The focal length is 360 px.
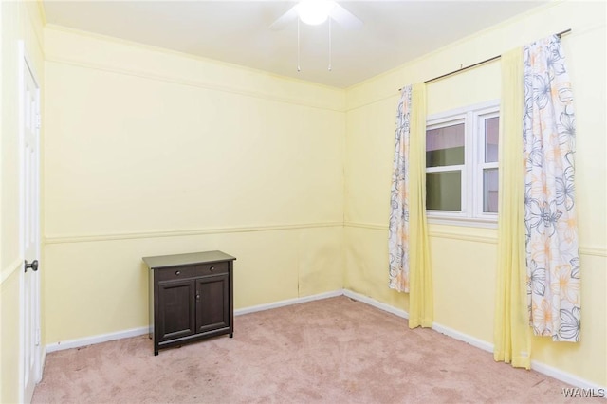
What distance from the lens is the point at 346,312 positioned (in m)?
3.84

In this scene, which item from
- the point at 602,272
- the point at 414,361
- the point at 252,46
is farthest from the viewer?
the point at 252,46

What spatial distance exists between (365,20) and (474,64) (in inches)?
40.0

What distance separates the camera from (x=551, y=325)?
2400 millimetres

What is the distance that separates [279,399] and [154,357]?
1162 millimetres

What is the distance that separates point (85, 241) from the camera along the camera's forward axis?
300 cm

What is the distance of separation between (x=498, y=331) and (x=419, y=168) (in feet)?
4.91

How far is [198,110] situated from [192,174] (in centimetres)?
63

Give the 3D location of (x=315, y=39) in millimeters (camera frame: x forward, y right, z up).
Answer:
(3078, 103, 1409)

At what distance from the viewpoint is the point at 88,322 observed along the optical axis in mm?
3018

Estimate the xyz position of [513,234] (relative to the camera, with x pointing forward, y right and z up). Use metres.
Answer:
(2.61, 1.54, -0.24)

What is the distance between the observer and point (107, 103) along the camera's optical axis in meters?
3.08

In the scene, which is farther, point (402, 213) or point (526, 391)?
point (402, 213)

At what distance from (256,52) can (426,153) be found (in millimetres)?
1891

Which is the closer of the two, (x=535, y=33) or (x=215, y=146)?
(x=535, y=33)

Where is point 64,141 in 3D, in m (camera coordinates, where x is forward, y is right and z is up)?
(2.92, -1.96, 0.49)

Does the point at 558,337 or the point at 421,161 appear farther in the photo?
the point at 421,161

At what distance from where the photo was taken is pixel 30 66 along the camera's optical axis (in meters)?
2.16

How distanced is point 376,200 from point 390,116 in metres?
0.94

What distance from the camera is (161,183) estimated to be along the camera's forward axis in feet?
10.9

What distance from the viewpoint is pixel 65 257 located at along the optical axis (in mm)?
2934

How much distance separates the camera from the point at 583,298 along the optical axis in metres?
2.35

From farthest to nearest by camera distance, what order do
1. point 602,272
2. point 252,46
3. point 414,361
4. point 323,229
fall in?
point 323,229
point 252,46
point 414,361
point 602,272
